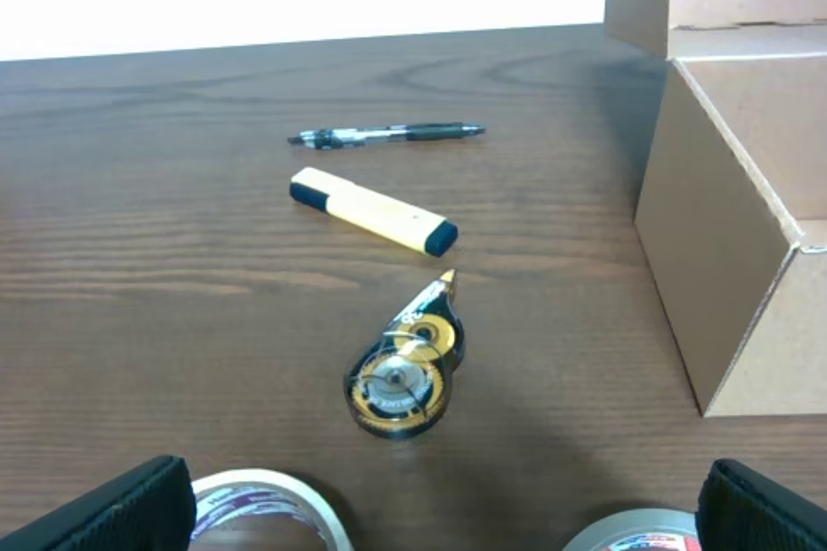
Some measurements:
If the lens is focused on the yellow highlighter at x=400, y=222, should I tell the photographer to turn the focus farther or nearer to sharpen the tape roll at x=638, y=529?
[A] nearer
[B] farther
[A]

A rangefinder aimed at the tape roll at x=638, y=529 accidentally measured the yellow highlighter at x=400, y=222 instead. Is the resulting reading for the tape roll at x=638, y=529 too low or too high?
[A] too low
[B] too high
[B]

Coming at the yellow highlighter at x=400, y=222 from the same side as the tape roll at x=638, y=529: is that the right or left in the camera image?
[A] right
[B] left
[A]

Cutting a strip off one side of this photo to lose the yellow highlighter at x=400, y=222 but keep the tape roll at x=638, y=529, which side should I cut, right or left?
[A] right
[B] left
[B]

